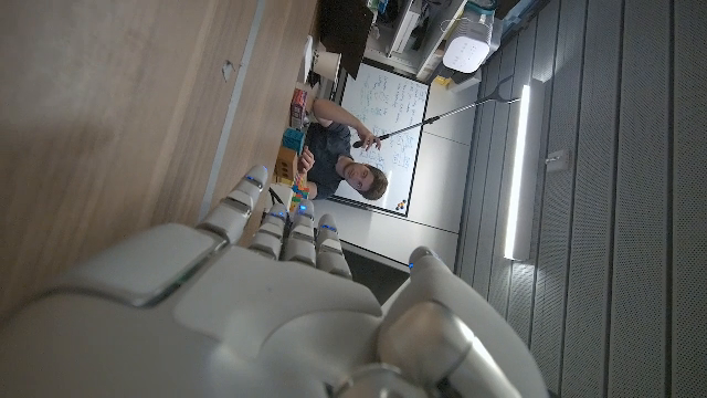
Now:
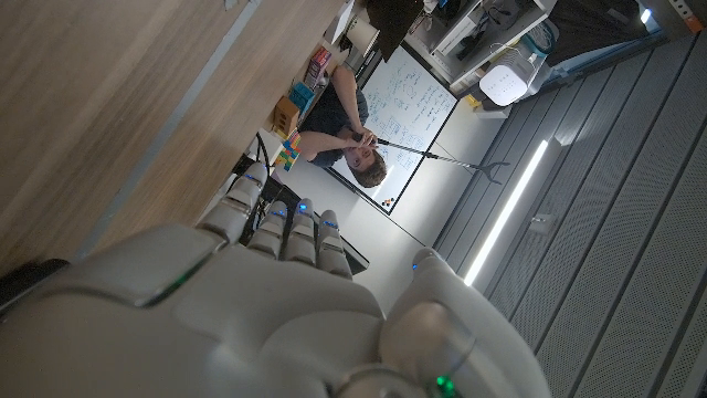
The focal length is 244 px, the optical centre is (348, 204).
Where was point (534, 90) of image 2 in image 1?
[495, 45]
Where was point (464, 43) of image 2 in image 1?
[415, 34]
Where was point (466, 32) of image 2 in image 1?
[413, 24]
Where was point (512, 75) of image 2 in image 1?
[470, 42]
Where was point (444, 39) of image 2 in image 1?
[395, 39]
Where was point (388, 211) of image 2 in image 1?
[404, 213]
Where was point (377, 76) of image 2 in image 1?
[348, 97]
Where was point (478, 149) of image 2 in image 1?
[466, 121]
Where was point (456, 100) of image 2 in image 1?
[427, 86]
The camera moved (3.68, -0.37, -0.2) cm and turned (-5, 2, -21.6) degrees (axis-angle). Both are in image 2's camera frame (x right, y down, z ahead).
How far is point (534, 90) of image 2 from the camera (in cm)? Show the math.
Match in image 1: (495, 45)
Lens distortion: small, but non-square pixels can throw off triangulation
Estimated depth ≈ 199.8 cm
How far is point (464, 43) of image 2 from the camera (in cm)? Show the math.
Match in image 1: (415, 34)
Lens distortion: small, but non-square pixels can throw off triangulation
Estimated depth ≈ 217.3 cm
